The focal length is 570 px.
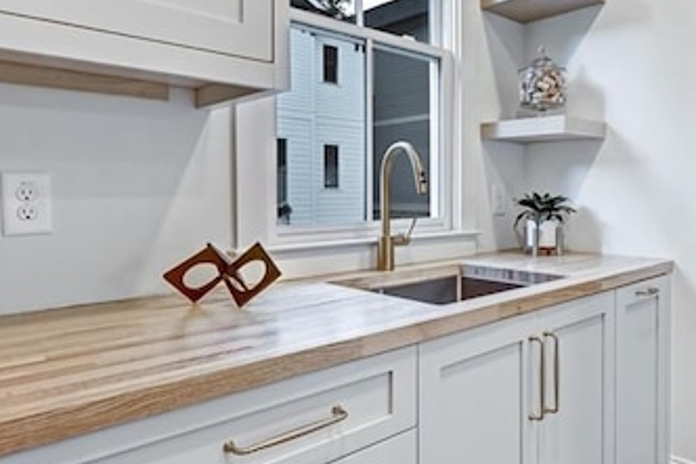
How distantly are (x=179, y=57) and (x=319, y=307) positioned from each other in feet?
1.89

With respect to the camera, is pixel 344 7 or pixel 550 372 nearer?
pixel 550 372

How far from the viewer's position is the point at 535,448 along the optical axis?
4.56 feet

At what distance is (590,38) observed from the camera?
2.11 m

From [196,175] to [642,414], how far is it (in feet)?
5.06

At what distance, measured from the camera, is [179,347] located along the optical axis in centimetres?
97

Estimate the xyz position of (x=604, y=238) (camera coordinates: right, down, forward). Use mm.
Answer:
(1004, 23, 2114)

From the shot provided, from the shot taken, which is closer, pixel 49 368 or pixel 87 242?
pixel 49 368

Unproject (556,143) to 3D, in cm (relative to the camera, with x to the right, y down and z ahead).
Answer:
(87, -37, 226)

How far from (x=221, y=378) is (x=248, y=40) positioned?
688 millimetres

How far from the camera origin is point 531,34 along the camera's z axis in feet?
7.63

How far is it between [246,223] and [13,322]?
0.55 meters

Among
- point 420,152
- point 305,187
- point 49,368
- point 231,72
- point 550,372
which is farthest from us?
point 420,152

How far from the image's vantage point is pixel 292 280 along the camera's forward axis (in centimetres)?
163

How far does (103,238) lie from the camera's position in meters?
1.33

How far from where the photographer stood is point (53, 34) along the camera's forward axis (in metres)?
0.97

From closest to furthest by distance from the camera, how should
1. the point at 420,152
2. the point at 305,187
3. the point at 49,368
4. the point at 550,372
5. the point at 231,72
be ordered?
the point at 49,368 < the point at 231,72 < the point at 550,372 < the point at 305,187 < the point at 420,152

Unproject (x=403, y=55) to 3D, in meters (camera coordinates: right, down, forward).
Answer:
(0.21, -0.64, 2.02)

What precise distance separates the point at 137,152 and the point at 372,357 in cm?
75

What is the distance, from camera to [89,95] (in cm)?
129

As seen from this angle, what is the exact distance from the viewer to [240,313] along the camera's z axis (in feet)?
3.97

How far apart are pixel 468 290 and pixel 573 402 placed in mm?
548

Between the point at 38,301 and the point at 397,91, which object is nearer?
the point at 38,301
